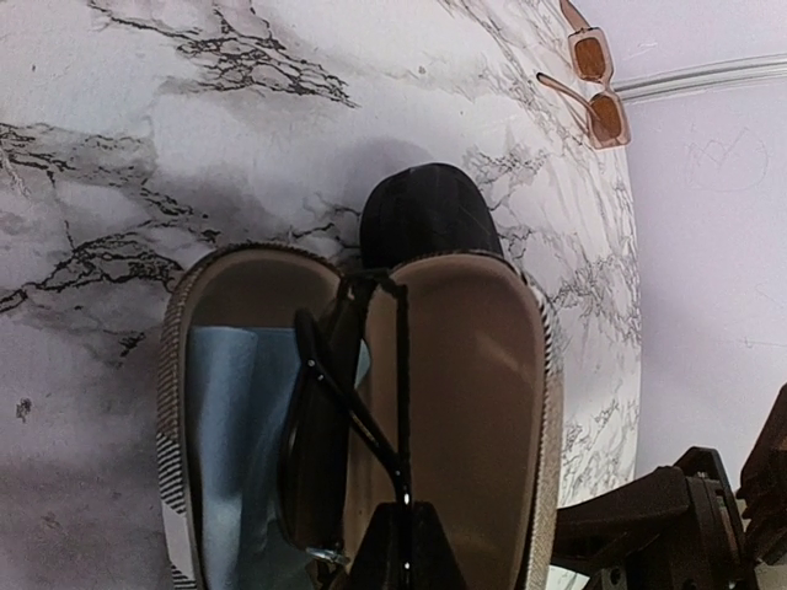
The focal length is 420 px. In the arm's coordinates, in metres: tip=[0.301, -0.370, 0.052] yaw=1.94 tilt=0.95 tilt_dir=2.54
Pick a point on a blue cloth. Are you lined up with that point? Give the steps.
Blue cloth: at (241, 371)
Where the gripper would land, going straight down: (301, 476)
Offset right in the image ~ -0.031 m
Offset up in the image ~ 0.039 m
Image right, in the arm's axes = (cos(yaw), sin(yaw)) = (cos(1.94), sin(1.94)) = (-0.361, 0.933)
Image up, in the arm's axes = (-sin(yaw), cos(yaw)) = (-0.933, -0.361)
Move = offset right * image right + offset up * image up = -0.031 * (-0.361, 0.933) + 0.039 * (-0.933, -0.361) = (-0.025, -0.043) m
New position = tip + move = (0.301, -0.370) + (-0.025, -0.043) = (0.276, -0.413) m
Length of the move = sqrt((-0.025)**2 + (-0.043)**2) = 0.050 m
Lined up (within 0.02 m)? 0.050 >= 0.02, so no
